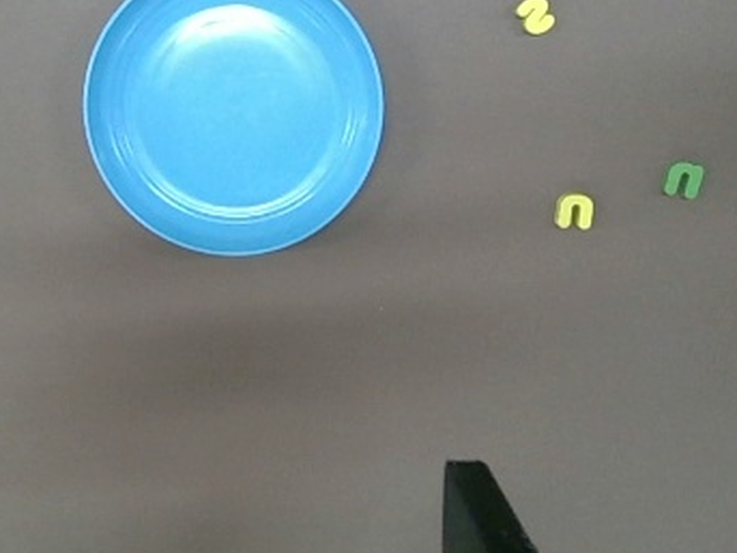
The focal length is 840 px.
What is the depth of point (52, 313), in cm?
59.8
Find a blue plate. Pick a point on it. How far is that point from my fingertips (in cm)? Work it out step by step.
Where the fingertips would meet: pixel (201, 479), depth: about 16.4 cm
Blue plate: pixel (235, 110), depth: about 56.6 cm
Forward = object depth - fingertip depth = 56.6 - 16.4 = 40.2 cm
Right of the fingertips: about -0.2 cm
Down from the fingertips: about -9.8 cm
Distance = sqrt(forward^2 + right^2 + down^2) = sqrt(40.2^2 + (-0.2)^2 + (-9.8)^2) = 41.4 cm
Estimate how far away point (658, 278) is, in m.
0.59
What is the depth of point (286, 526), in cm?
62.1
